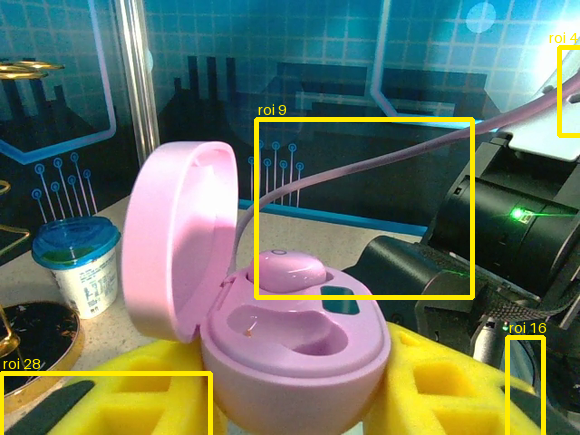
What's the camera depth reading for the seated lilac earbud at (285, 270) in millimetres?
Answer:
87 mm.
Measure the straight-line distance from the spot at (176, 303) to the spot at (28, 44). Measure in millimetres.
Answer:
670 mm.
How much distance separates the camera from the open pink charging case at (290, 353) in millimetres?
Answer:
60 mm.
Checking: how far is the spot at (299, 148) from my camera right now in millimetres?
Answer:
741 mm.
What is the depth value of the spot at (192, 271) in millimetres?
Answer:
85 mm.
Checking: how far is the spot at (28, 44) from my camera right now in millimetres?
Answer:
542 mm.
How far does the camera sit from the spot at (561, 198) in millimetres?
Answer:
173 mm.
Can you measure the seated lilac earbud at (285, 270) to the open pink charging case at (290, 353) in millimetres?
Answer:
29 mm.
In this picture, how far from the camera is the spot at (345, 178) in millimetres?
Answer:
741 mm.
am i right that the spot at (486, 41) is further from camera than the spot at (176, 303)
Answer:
Yes.
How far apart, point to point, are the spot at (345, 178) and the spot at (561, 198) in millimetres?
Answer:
573 mm.
